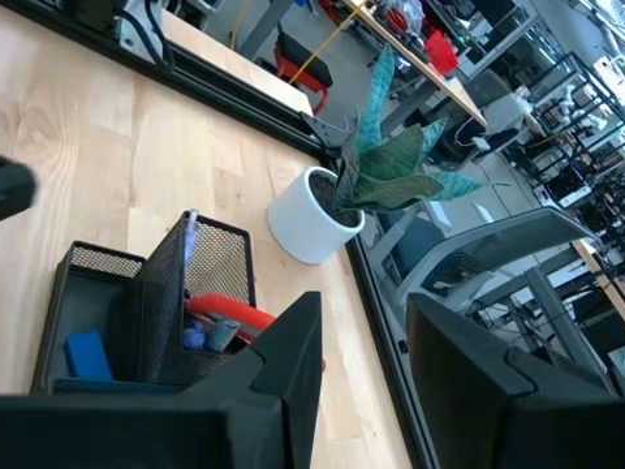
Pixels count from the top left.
[INFO] the scissors seen at [228, 313] separation from fingertips: 13 cm
[INFO] planar end effector move to the organizer seen at [98, 325]: 17 cm to the left, then 11 cm down
[INFO] forward reach from the fingertips to the organizer seen at [98, 325]: 16 cm
